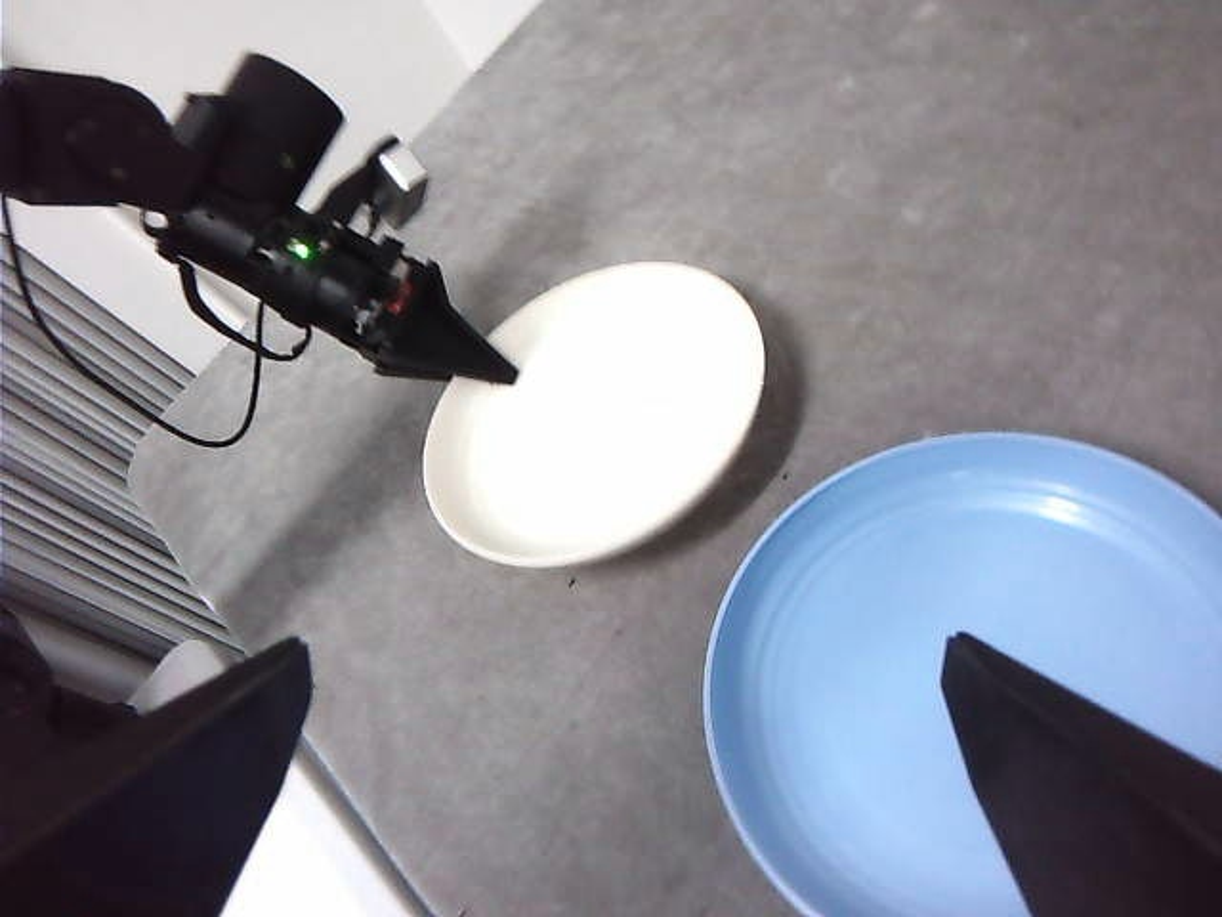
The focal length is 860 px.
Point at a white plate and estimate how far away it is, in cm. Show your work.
Position in the image: (562, 467)
Opposite edges: (466, 545), (727, 284)
Apparent size = √((727 - 466)² + (545 - 284)²) = 369 px
Physical size ≈ 18.9 cm
Depth = focal length × physical size / apparent size = 860 × 18.9 / 369 = 44.0 cm
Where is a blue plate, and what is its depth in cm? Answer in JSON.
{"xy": [1054, 549], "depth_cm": 33.0}
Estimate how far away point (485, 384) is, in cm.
51.2
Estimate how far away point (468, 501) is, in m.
0.47
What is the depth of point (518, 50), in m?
0.81
